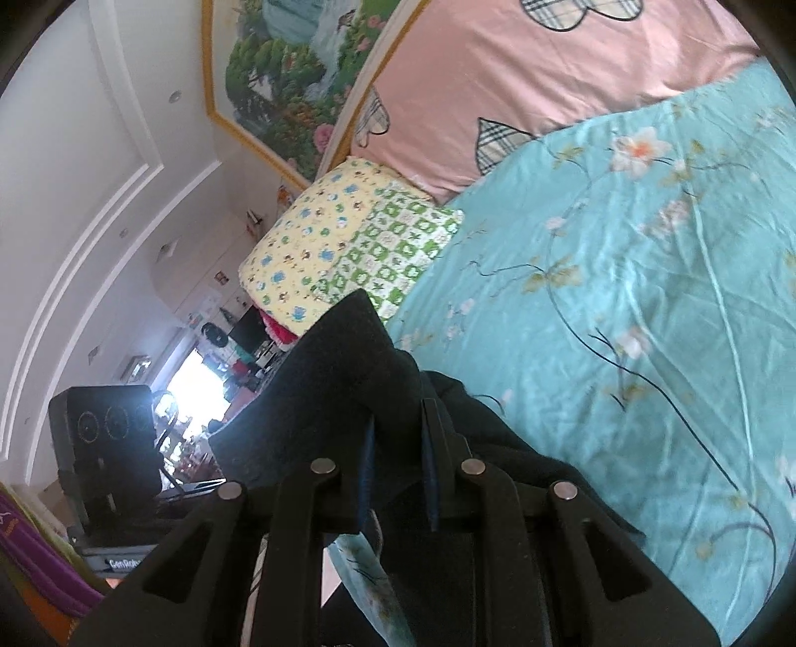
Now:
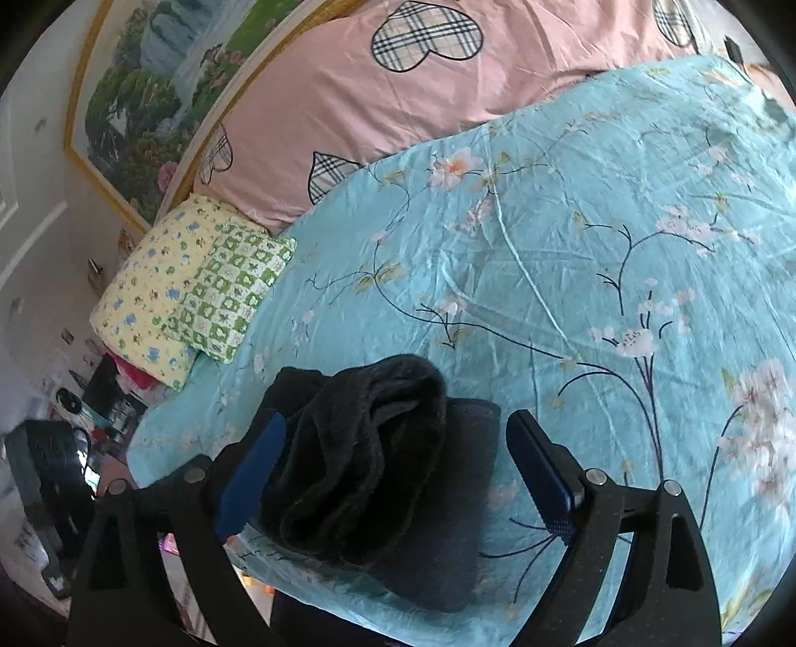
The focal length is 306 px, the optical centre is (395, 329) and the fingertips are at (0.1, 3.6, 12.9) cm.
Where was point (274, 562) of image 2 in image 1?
[350, 569]
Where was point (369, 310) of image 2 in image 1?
[535, 318]
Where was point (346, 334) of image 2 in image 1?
[505, 341]
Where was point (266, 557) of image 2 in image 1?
[345, 559]
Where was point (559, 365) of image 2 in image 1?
[730, 498]
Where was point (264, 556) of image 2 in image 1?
[344, 557]
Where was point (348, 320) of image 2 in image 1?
[510, 324]
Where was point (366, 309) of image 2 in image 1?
[532, 316]
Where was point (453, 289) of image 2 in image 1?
[638, 320]
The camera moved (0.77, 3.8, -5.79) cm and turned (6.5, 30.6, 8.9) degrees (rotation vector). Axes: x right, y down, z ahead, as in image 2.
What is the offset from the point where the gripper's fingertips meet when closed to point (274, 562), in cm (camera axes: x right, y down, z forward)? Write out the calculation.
Same point in image 1: (350, 569)
Lens distortion: significant, but it mostly cancels in the depth
Without the rotation = (350, 569) rotated by (-6.5, -30.6, -8.9) degrees = (191, 723)
Parallax in y = 723 - 562 = 161 px
Pixels from centre = 723 - 329 = 394 px
Depth = (focal length * move down - pixels from centre * move ahead) / parallax = (306 * 3.8 - 394 * (-5.79)) / 161 = (1162.8 - (-2281.26)) / 161 = 3444.06 / 161 = 21.4 cm
Right of the camera ≈ -11.7 cm
Down from the camera ≈ 22.6 cm
From the fingertips = (right, down, depth) - fingertips = (-11.7, 22.6, 21.4) - (0.1, 3.6, 12.9) = (-11.8, 19.0, 8.5) cm
Would closing now pinch that exact spot? no
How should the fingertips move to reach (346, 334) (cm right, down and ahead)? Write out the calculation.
Same point in image 1: (505, 341)
Lens distortion: small
Without the rotation = (505, 341) rotated by (-6.5, -30.6, -8.9) degrees = (340, 371)
Parallax in y = 371 - 334 = 37 px
Pixels from centre = 371 - 329 = 42 px
Depth = (focal length * move down - pixels from centre * move ahead) / parallax = (306 * 3.8 - 42 * (-5.79)) / 37 = (1162.8 - (-243.18)) / 37 = 1405.98 / 37 = 38.0 cm
Right of the camera = (x - centre x) * depth / focal length = (346 - 395) * 38.0 / 306 = -6.1 cm
Down from the camera = (y - centre y) * depth / focal length = (334 - 329) * 38.0 / 306 = 0.6 cm
From the fingertips = (right, down, depth) - fingertips = (-6.1, 0.6, 38.0) - (0.1, 3.6, 12.9) = (-6.2, -3.0, 25.1) cm
Would closing now pinch that exact spot? no
